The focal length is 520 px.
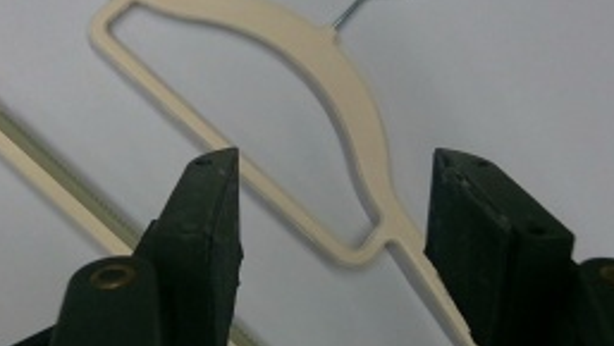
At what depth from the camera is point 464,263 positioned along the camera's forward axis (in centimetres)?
9.0

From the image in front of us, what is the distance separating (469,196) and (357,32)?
16.5 cm

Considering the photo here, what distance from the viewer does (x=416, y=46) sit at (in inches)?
9.51

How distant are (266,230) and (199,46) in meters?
0.085

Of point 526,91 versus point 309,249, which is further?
point 526,91

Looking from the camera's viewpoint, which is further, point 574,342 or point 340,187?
point 340,187

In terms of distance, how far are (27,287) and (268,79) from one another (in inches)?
5.08

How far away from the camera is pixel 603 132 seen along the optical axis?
0.250m

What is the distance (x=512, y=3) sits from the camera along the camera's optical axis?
0.832ft

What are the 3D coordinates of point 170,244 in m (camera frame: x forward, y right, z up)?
(0.074, -0.020, -0.010)

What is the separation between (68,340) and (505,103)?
0.226 meters

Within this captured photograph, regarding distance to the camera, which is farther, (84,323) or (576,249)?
(576,249)

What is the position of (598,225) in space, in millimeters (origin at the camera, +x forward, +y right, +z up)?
(242, 133, -24)

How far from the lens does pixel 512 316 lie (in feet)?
0.257

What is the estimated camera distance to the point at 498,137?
9.48 inches

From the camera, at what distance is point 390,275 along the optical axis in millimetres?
222

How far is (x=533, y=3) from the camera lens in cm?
25.6
